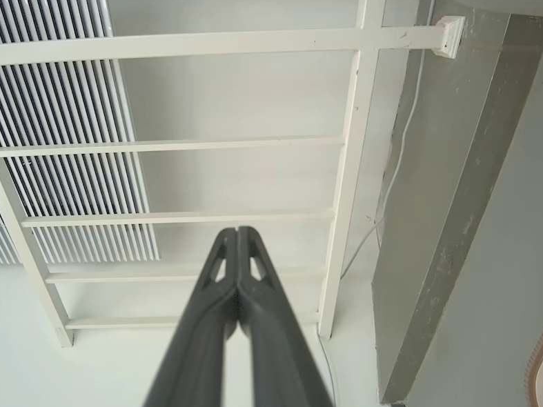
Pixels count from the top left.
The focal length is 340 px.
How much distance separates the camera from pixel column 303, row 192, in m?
About 1.110m
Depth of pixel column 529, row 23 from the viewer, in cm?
About 54.9cm
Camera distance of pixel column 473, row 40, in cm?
About 63.2cm
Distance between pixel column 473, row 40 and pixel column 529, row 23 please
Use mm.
About 92mm
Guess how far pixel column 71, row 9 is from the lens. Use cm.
About 65.6cm
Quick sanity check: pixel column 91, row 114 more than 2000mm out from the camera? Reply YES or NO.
NO
